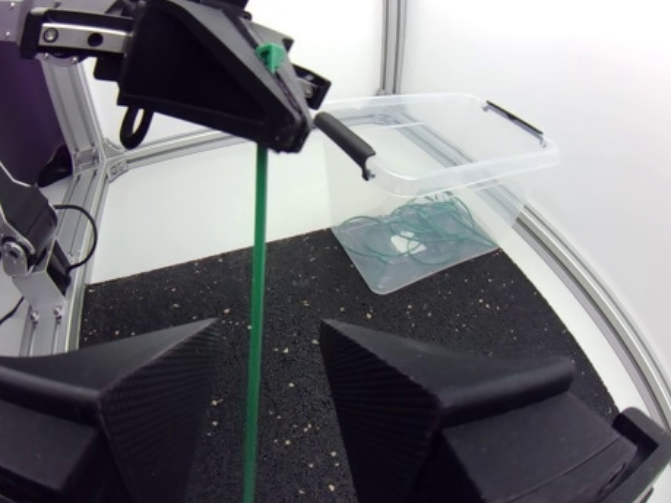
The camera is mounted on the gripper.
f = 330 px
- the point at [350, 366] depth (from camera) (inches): 3.6
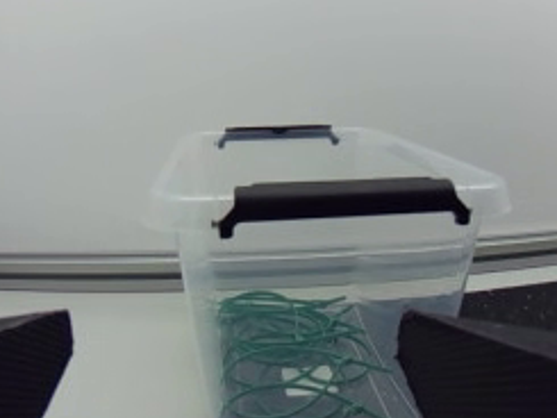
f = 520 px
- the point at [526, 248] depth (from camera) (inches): 25.1
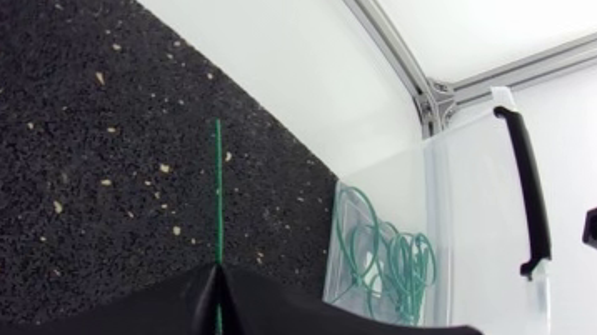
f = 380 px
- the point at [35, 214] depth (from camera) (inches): 5.5
